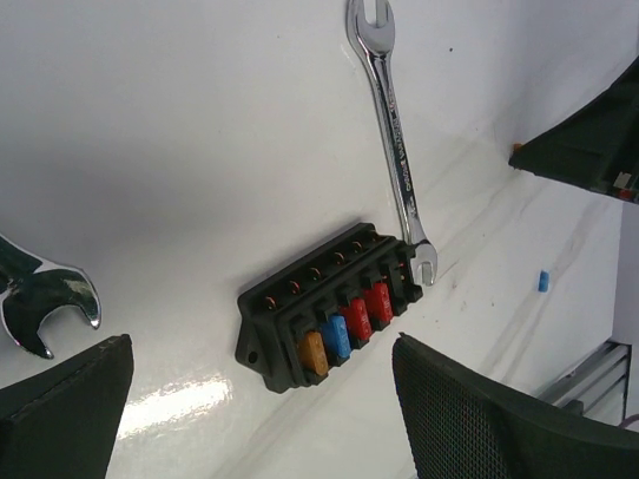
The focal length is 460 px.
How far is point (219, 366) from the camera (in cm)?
20.6
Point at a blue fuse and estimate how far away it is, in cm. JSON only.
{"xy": [334, 329], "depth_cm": 19.9}
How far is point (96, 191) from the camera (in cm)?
16.3
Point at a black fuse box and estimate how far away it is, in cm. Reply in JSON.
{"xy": [313, 313], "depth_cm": 20.1}
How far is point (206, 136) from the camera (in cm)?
18.9
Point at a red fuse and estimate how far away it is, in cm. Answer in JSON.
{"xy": [357, 317], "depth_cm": 20.8}
